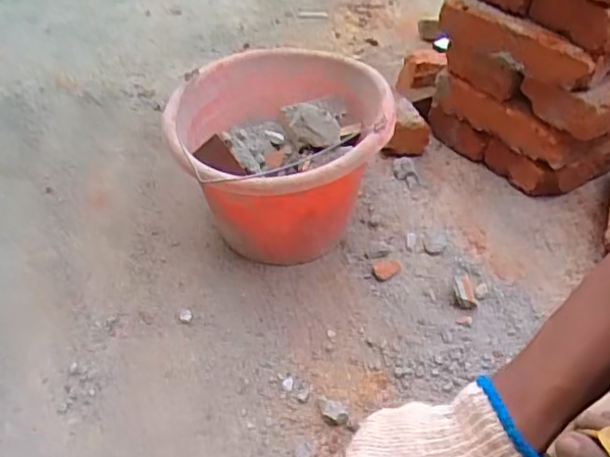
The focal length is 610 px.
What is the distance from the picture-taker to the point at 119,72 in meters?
0.930

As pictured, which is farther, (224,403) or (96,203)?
(96,203)

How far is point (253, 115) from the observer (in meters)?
0.735

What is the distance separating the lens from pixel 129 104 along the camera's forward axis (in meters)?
0.865

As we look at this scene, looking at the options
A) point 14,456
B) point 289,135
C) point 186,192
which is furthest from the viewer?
point 186,192

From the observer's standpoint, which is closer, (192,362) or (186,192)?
(192,362)

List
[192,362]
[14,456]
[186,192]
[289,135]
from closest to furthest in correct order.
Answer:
[14,456]
[192,362]
[289,135]
[186,192]

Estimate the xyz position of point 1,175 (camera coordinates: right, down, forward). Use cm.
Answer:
(-38.0, -6.6, 75.8)

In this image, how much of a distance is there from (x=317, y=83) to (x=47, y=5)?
594 mm

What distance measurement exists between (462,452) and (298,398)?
237mm

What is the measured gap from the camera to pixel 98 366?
0.566 meters

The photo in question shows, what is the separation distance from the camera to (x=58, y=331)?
1.950 feet

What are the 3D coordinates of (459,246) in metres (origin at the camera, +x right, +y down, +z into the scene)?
(0.175, 0.020, 0.684)

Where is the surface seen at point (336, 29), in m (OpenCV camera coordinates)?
(0.053, -0.339, 1.028)

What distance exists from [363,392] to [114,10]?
31.50 inches

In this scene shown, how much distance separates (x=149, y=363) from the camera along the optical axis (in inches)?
22.47

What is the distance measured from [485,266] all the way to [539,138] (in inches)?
6.53

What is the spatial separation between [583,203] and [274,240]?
0.395 m

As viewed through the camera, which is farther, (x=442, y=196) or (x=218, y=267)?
(x=442, y=196)

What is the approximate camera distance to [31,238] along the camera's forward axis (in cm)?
68.4

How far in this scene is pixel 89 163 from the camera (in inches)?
30.69

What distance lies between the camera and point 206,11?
1.079 meters

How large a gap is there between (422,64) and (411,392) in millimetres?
473
